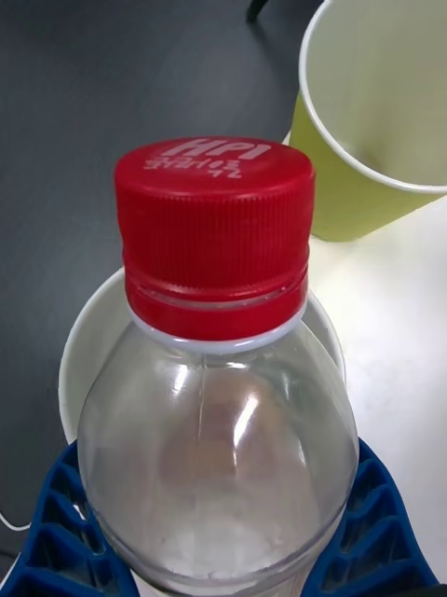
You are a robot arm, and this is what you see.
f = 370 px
If I'm looking through this camera, how far away is the point at 162,114?

~1.27m.

How far into the scene is the point at 119,110, counting from the camera?

~1.28m.

What's the z-distance of the point at 367,405 from the camera?

~0.49m.

Give the depth of the point at 182,80 relative to the camera.

~1.29m.

